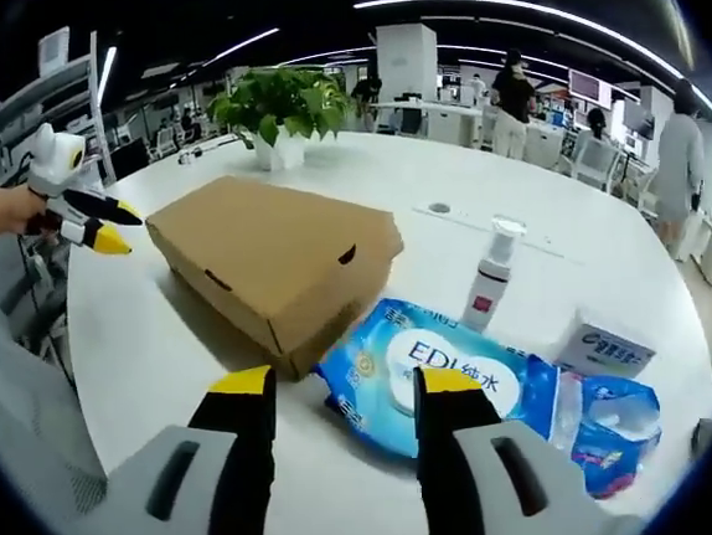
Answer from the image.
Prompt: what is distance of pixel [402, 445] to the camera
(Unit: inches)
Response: The camera is 5.1 inches from pixel [402, 445].

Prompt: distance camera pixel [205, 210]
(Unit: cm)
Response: Roughly 25.5 centimeters.

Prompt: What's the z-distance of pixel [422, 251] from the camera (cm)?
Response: The depth is 34.4 centimeters.

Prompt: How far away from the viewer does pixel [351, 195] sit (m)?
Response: It's about 0.494 meters away.

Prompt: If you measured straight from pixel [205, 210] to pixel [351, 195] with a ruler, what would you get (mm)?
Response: About 299 millimeters, straight-line.

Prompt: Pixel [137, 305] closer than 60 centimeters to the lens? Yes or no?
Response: Yes

